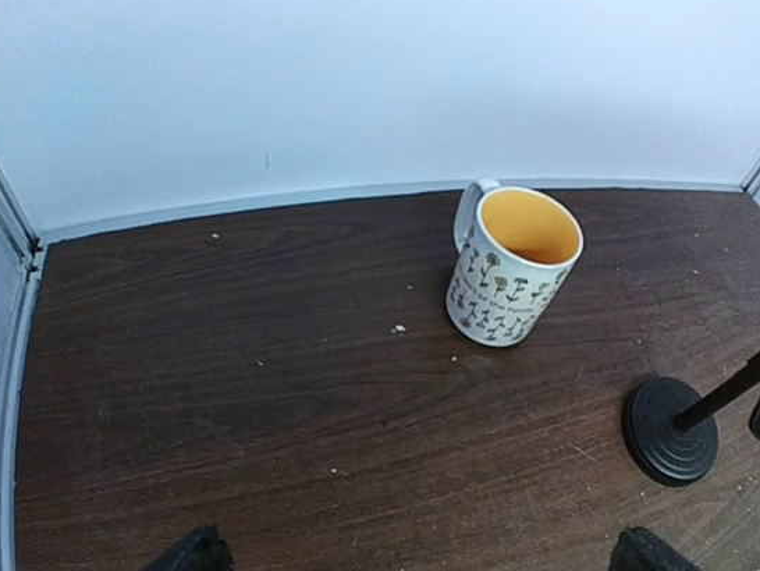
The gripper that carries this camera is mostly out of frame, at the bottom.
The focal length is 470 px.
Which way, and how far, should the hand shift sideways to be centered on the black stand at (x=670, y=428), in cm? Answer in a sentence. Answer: The left-right offset of the black stand at (x=670, y=428) with respect to the end effector is 23.2 centimetres to the right.
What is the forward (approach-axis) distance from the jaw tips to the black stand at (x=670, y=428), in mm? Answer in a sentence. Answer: Depth-wise, along the approach, the black stand at (x=670, y=428) lies in front of the fingers by 248 millimetres.
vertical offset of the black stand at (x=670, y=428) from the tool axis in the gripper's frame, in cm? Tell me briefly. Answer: It's 16.5 centimetres down in the gripper's frame.
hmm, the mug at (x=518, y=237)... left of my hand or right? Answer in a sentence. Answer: Compared with the jaws, the mug at (x=518, y=237) is off to the right.
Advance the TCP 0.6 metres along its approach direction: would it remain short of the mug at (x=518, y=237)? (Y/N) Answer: N
